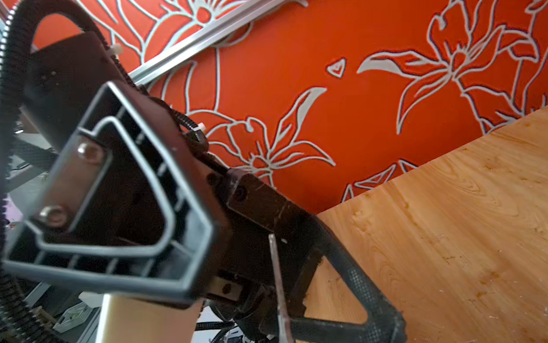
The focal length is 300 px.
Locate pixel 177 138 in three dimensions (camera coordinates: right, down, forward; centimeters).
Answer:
(-2.8, -0.9, 9.1)

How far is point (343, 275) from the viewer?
0.138 meters

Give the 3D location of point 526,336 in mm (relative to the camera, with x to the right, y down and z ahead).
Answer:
(274, 166, 293)

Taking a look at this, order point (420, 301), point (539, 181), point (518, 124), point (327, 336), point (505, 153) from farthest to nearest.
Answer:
point (518, 124) → point (505, 153) → point (539, 181) → point (420, 301) → point (327, 336)

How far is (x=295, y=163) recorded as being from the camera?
71.6 centimetres

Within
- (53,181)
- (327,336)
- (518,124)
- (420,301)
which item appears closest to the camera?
(53,181)

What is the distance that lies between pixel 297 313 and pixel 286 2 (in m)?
0.584

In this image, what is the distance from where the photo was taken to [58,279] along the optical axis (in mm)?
82

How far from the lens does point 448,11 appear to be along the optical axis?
604 mm

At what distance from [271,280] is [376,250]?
39.6 centimetres

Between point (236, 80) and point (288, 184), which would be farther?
point (288, 184)

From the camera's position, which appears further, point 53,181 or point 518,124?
point 518,124

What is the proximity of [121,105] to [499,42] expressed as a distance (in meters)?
0.779

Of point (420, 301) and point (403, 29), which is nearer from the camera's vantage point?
point (420, 301)

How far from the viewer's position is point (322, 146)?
0.701 m

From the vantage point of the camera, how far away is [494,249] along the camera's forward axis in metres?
0.397

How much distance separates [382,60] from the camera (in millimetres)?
636

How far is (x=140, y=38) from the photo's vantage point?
0.632 metres

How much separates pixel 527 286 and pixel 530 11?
55.6cm

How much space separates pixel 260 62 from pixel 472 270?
1.702 ft

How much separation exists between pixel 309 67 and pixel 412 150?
30.8 centimetres

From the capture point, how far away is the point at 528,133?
57.0cm

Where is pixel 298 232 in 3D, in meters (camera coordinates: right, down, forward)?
(0.015, 0.034, 0.171)
